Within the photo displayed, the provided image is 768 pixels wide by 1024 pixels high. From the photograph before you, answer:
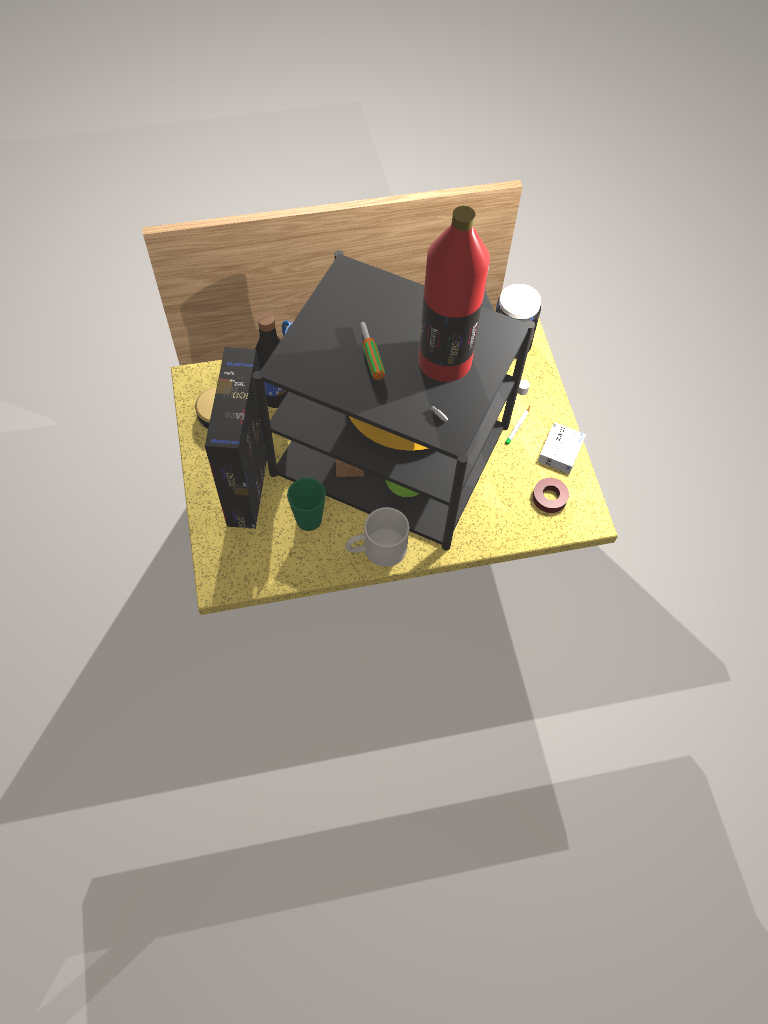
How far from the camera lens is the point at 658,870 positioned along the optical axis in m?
2.180

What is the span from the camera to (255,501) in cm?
164.4

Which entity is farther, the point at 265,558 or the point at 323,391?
the point at 265,558

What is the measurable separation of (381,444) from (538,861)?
1.201m

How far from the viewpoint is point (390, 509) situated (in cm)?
161.0

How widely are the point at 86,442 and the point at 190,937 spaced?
55.37 inches

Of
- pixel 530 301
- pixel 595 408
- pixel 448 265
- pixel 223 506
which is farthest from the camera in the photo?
pixel 595 408

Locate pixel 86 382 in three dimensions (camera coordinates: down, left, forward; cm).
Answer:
(-40.0, 91.8, 281.7)

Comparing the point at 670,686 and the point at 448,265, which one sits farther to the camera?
the point at 670,686

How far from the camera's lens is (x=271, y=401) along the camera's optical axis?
5.851 feet

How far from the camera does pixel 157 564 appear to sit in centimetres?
253.0

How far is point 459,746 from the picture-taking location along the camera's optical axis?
2309mm

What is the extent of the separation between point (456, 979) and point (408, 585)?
38.26 inches

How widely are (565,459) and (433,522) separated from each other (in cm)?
28.4

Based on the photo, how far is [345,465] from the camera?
1681 mm

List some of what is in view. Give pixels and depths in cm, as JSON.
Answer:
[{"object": "box", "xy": [561, 448], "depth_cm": 173.9}]

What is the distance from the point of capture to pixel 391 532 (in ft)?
5.484

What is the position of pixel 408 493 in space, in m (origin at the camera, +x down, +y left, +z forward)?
(-0.034, -0.044, 1.655)
